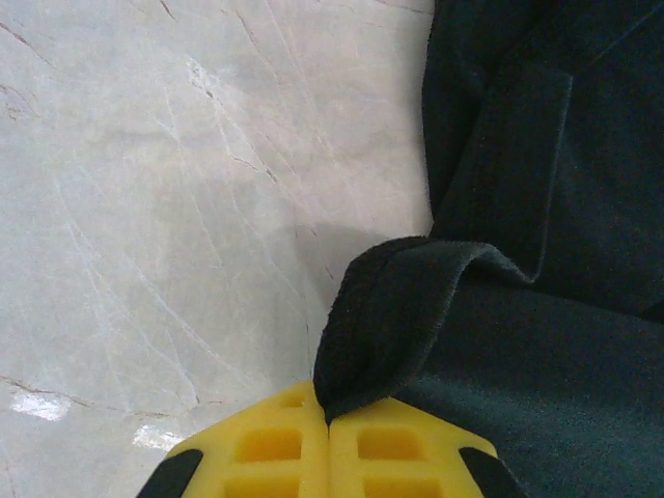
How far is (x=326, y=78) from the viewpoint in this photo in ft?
0.454

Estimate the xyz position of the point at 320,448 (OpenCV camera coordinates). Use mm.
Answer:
(-1, 31, 63)

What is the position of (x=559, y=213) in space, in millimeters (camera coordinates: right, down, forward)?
(85, -13, 147)

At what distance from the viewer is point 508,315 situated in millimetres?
123

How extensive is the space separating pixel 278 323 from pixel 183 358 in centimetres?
3.3

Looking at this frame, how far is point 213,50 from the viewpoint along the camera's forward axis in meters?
0.128

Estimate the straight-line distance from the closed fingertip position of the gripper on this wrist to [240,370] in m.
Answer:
0.057

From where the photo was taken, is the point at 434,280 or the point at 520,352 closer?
the point at 434,280

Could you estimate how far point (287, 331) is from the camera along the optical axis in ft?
0.471

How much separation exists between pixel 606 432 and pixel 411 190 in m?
0.098

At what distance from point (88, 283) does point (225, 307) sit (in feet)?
0.139

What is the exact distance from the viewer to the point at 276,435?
0.071 meters

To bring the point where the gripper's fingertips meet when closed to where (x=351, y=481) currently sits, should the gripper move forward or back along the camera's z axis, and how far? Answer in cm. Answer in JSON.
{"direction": "back", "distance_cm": 3.7}

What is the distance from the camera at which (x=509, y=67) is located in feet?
0.462

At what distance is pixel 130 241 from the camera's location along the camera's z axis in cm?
12.7

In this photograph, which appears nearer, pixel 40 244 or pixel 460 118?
pixel 40 244

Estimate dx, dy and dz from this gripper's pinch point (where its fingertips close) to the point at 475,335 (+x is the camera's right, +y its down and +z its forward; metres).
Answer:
(0.043, -0.010, 0.026)

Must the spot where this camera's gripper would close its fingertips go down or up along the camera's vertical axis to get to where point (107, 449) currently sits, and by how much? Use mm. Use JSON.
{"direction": "down", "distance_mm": 29}

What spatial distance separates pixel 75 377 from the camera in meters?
0.126

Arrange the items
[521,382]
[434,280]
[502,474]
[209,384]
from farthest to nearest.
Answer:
[209,384], [521,382], [434,280], [502,474]

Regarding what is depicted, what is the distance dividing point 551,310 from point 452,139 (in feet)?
0.217

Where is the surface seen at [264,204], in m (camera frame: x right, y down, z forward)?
(-0.021, -0.015, 0.137)

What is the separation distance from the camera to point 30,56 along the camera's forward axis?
11.5 cm

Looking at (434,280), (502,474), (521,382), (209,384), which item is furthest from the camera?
(209,384)

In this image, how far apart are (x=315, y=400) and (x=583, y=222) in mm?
124

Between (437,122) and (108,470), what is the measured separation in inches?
6.37

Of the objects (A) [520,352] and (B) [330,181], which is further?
(B) [330,181]
